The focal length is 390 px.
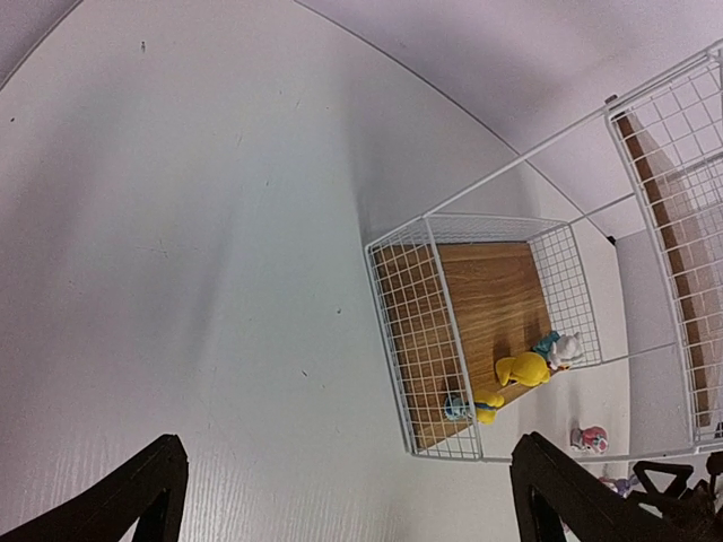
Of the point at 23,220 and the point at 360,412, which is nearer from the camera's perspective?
the point at 23,220

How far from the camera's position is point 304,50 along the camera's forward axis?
397mm

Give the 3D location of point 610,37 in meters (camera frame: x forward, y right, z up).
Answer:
(0.398, 0.374, 0.328)

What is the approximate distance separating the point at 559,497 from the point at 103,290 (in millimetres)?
267

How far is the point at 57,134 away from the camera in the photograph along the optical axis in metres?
0.224

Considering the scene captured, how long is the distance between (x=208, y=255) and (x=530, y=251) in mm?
440

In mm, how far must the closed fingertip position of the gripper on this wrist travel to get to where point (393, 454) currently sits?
248

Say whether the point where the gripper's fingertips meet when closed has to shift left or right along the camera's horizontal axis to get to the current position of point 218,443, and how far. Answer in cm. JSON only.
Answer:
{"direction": "left", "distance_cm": 9.1}

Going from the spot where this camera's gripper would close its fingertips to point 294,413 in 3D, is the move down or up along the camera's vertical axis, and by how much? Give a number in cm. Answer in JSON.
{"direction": "down", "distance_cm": 5.9}

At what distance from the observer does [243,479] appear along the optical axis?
9.33 inches

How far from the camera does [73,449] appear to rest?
18.1cm

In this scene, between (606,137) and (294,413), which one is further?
(606,137)

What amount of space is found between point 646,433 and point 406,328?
741mm

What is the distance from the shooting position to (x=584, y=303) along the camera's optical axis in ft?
1.984

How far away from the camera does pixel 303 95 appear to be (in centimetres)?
37.3

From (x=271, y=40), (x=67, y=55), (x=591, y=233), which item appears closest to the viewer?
(x=67, y=55)

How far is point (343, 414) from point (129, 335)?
176mm

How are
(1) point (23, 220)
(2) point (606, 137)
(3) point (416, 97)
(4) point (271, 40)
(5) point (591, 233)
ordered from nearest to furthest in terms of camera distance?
(1) point (23, 220) → (4) point (271, 40) → (3) point (416, 97) → (2) point (606, 137) → (5) point (591, 233)

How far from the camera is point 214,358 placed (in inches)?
9.99

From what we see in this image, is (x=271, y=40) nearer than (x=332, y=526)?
No

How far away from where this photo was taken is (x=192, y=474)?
0.219 m

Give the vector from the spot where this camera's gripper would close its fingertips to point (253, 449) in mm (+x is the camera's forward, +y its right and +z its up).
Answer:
(155, -70, -80)

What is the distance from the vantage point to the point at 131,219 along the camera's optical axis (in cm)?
24.6

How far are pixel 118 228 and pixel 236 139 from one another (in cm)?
13.1

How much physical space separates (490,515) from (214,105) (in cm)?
51.3

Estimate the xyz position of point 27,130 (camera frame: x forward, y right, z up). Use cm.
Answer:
(21.0, -24.9, 10.4)

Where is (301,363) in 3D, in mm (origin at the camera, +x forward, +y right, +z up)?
(290, -39, -75)
